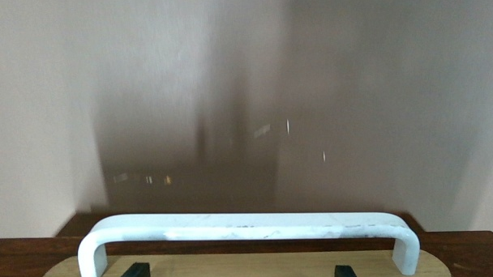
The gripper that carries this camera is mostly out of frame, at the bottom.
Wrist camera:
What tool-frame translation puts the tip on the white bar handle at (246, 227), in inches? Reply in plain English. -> Looks like 0.1 inches to the right, 0.9 inches up and 0.1 inches forward.
